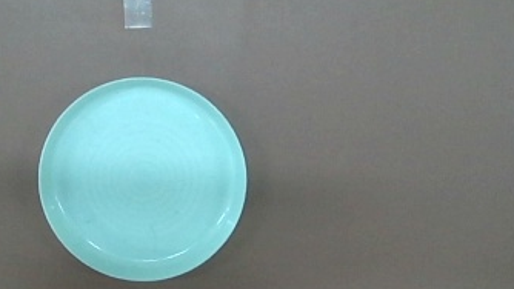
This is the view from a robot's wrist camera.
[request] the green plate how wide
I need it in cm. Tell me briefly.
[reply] About 18.4 cm, judging by the image.
